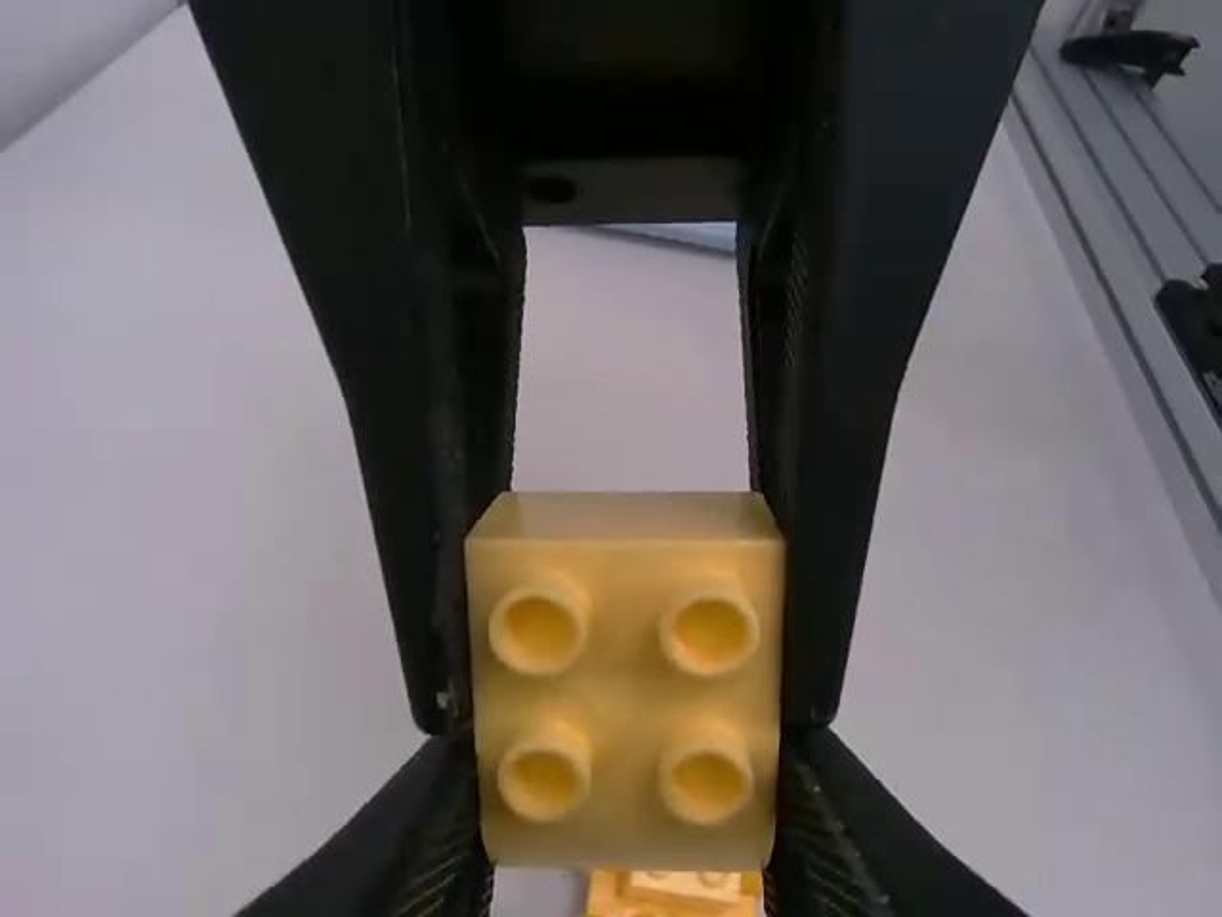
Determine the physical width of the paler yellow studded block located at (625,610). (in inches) 1 inch
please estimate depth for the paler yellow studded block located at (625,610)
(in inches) 3 inches
